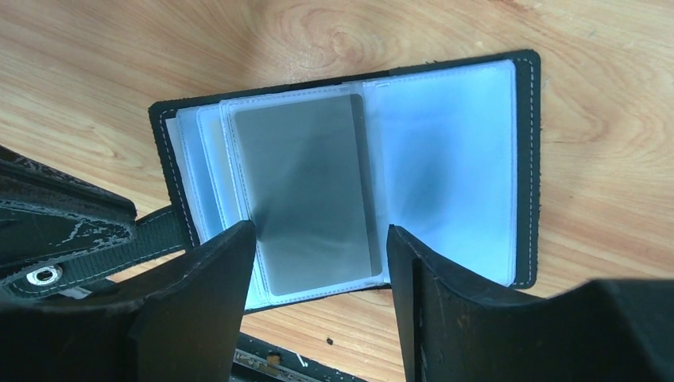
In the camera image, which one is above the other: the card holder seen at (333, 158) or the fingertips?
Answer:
the card holder seen at (333, 158)
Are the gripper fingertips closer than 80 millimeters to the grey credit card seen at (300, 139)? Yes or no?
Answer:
yes
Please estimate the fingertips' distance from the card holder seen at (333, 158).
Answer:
32 millimeters
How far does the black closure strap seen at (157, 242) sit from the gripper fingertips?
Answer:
68 millimeters
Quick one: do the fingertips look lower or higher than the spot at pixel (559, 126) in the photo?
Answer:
lower
